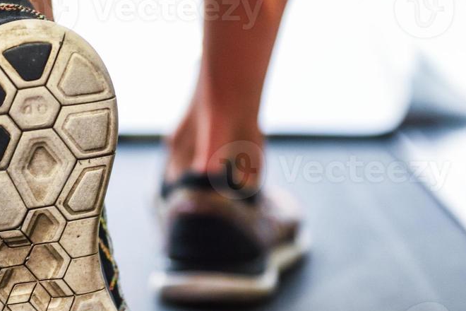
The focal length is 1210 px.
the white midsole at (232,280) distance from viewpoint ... 88.7 centimeters
